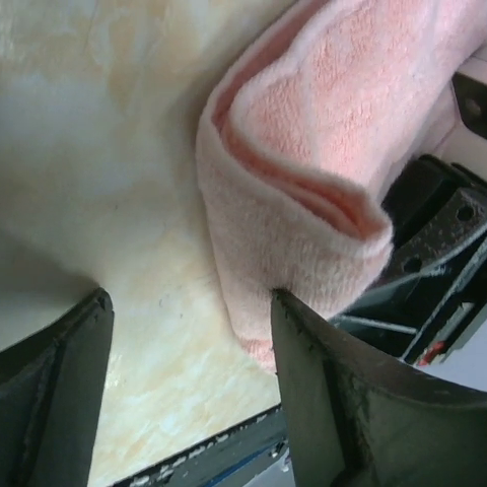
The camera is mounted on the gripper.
- Work out how far left or right the pink towel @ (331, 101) is from the claw.
A. 5 cm right B. 5 cm left
- A.
- how much further forward from the gripper tips to the pink towel
A. 3 cm B. 10 cm C. 6 cm D. 2 cm
- C.
